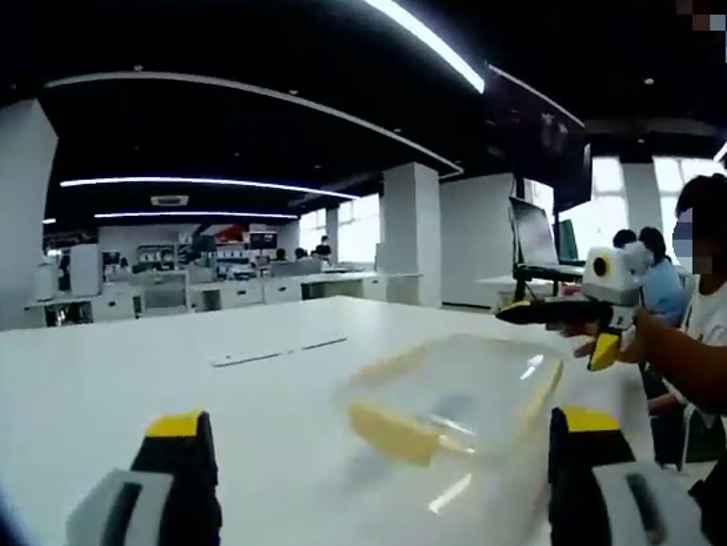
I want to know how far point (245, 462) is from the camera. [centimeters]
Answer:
18.8 cm.
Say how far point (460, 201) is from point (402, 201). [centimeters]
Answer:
128.9 cm.
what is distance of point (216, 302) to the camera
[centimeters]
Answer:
225.0 cm.
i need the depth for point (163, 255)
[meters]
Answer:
5.123 m.
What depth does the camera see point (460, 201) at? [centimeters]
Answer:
503.4 cm.
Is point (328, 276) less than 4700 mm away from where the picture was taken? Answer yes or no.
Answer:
Yes.
